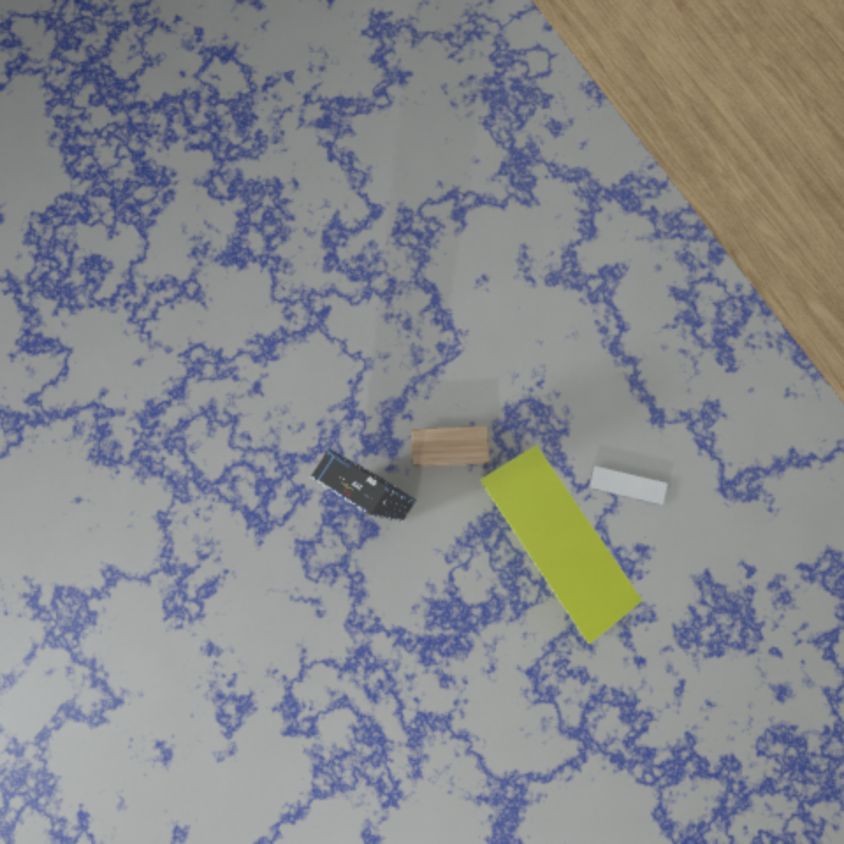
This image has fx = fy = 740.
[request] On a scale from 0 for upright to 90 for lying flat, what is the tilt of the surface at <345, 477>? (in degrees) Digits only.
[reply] 90
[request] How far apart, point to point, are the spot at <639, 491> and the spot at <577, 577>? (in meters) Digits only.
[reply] 0.09
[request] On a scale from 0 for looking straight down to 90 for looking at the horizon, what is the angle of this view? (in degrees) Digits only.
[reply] 11
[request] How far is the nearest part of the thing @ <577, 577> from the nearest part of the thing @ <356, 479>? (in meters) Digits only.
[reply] 0.06
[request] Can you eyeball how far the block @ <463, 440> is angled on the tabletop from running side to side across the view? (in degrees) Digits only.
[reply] 2
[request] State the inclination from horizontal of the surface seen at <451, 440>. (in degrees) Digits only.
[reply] 0
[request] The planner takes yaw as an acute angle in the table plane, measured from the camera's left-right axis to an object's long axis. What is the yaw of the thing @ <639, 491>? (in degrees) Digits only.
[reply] 14
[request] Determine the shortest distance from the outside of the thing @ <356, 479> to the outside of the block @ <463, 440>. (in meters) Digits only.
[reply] 0.02
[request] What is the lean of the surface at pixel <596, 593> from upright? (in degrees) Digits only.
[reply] 67
